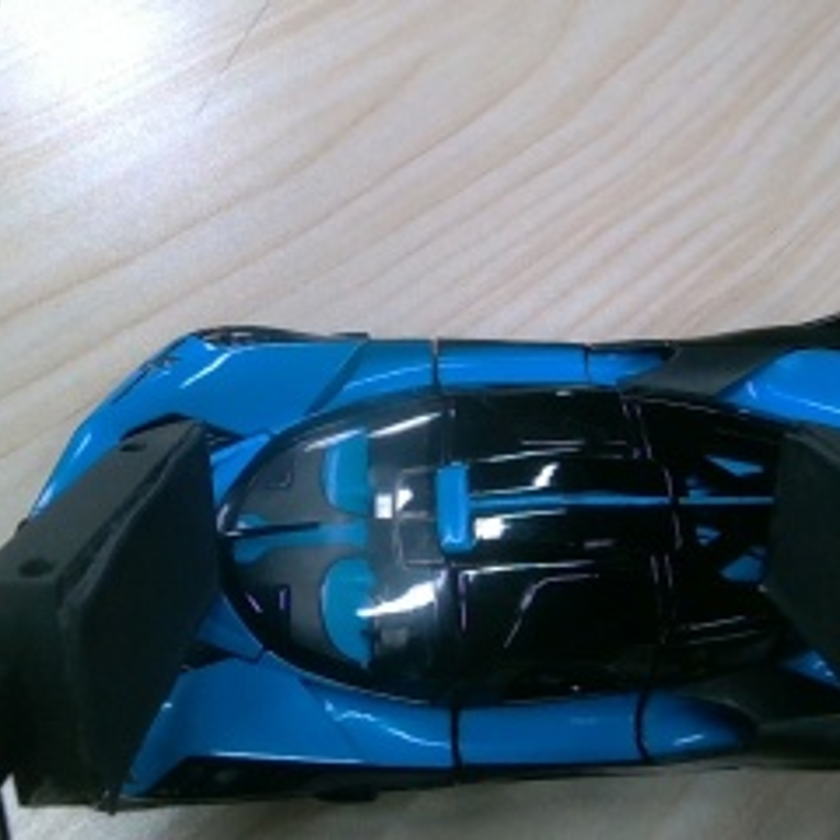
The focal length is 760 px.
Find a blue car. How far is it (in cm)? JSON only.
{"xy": [495, 617], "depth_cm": 9.8}
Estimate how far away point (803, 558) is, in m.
0.083
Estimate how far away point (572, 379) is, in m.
0.113
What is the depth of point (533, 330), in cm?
15.2
